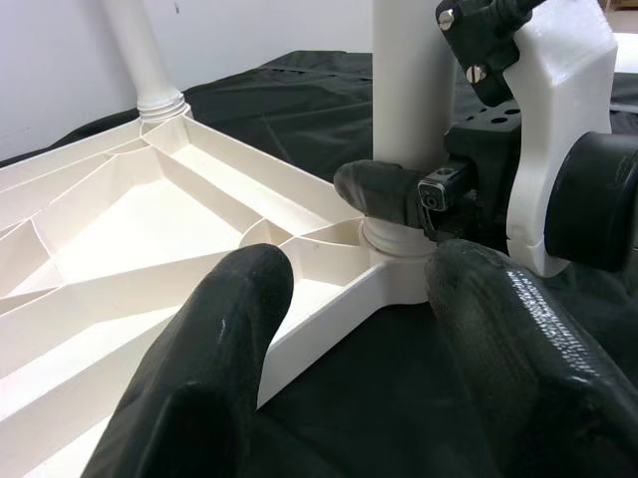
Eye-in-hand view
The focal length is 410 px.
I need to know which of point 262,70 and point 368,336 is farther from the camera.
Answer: Point 262,70.
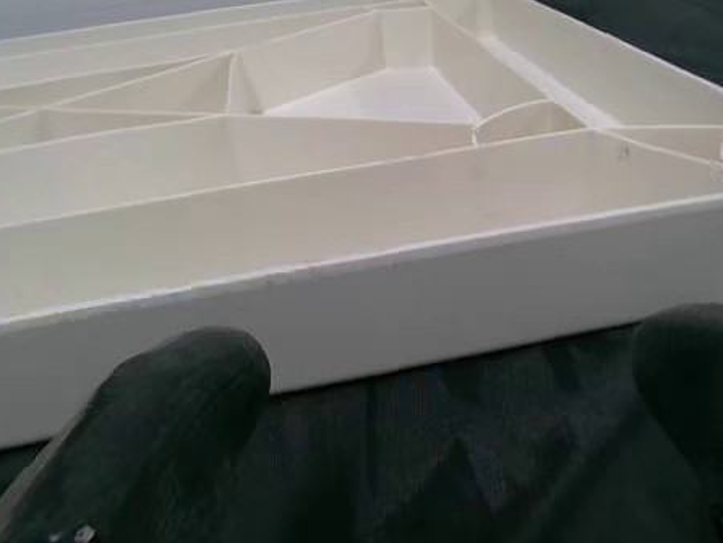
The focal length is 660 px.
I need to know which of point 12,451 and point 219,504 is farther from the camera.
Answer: Point 12,451.
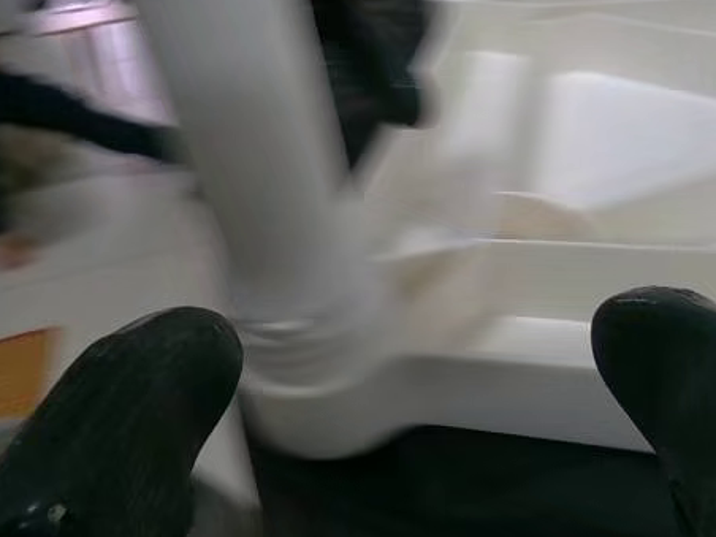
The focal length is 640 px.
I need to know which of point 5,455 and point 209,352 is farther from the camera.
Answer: Point 209,352.
